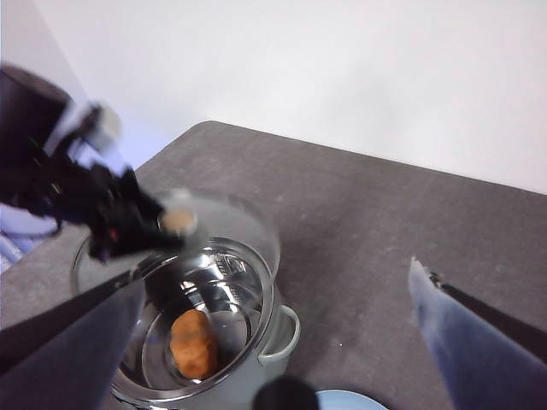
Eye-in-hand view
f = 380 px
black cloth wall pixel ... no black cloth wall in view
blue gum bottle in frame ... no
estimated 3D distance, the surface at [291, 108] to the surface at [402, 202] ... 30 cm
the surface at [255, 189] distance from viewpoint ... 78 cm
